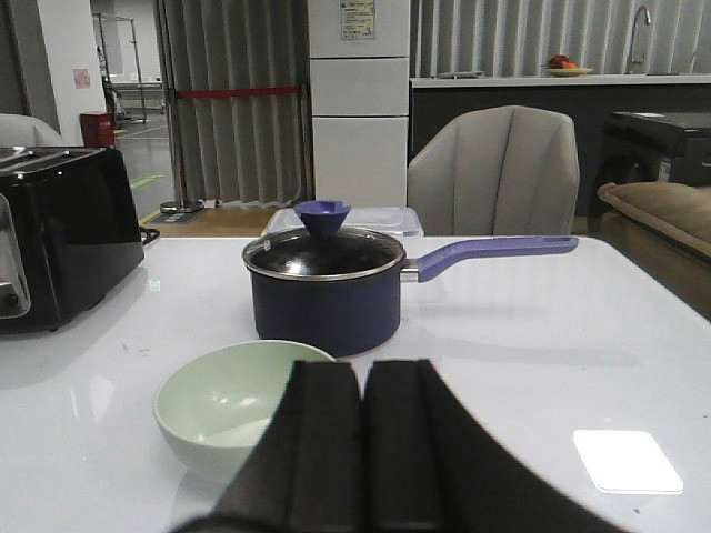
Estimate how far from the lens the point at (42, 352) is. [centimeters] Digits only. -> 56.8
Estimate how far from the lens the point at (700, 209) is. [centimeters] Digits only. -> 142.6
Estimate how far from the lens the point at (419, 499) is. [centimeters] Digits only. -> 7.8
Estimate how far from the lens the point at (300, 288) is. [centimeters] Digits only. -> 51.7
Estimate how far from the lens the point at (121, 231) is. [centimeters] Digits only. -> 74.4
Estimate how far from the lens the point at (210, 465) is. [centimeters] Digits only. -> 35.2
